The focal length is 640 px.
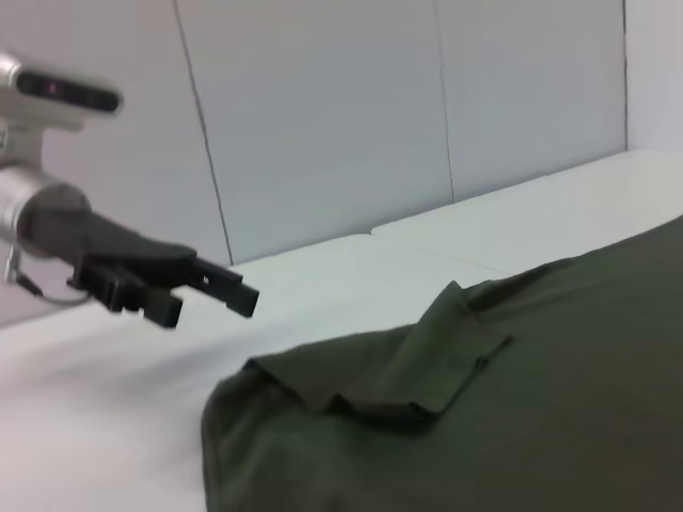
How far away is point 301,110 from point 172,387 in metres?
0.479

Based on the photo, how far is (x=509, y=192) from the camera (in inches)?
42.56

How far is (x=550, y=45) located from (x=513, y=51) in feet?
0.258

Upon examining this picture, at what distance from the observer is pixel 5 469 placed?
18.57 inches

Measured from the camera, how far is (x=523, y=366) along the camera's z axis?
496 mm

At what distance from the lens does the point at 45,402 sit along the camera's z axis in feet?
1.867

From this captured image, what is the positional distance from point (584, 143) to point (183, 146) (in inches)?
28.93

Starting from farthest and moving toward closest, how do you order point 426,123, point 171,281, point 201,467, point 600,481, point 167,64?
1. point 426,123
2. point 167,64
3. point 171,281
4. point 201,467
5. point 600,481

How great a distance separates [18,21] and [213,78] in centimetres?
22.8

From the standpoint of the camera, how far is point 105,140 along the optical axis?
79.6cm

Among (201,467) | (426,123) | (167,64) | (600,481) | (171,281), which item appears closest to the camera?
(600,481)

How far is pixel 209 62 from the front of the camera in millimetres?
836

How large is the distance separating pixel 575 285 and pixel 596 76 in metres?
0.668

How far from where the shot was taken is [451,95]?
40.46 inches

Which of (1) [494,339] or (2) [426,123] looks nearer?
(1) [494,339]

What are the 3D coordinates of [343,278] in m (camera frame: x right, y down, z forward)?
(-0.006, 0.026, 0.780)

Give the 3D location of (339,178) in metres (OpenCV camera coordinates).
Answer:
(-0.012, -0.117, 0.962)

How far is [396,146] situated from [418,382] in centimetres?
57.6

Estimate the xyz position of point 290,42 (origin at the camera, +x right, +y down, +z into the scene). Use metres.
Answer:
(-0.077, -0.292, 0.881)

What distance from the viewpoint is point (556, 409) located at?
0.435 metres

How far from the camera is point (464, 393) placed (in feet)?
1.539

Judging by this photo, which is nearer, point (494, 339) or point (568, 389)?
point (568, 389)

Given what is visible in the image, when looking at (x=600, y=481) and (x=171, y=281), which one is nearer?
(x=600, y=481)
